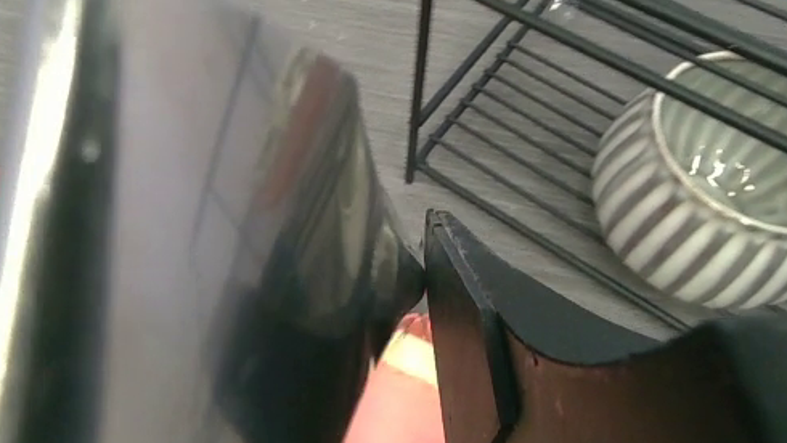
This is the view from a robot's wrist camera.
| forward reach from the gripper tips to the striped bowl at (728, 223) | 4 centimeters |
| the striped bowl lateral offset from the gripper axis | 13 centimeters right |
